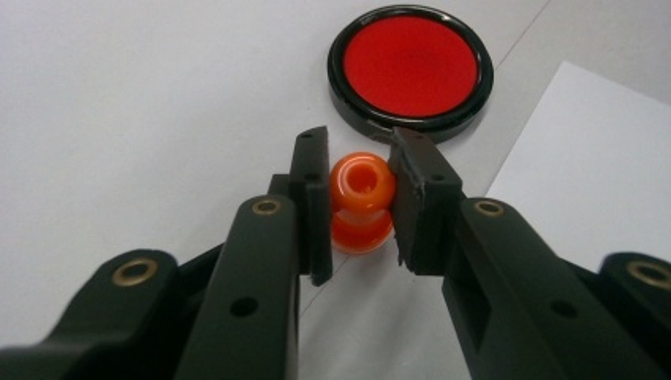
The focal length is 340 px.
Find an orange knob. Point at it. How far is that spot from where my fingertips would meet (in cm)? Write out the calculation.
Where the fingertips would meet: at (350, 175), depth ≈ 10.8 cm
Orange knob: at (361, 178), depth ≈ 10.5 cm
Ahead = object depth - fingertip depth = 10.5 - 10.8 = -0.3 cm
Right of the fingertips ≈ 0.3 cm
Down from the fingertips ≈ 0.1 cm
Distance = sqrt(ahead^2 + right^2 + down^2) = sqrt((-0.3)^2 + 0.3^2 + 0.1^2) = 0.4 cm
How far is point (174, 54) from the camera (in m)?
0.162
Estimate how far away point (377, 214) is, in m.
0.107
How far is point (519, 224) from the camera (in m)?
0.070
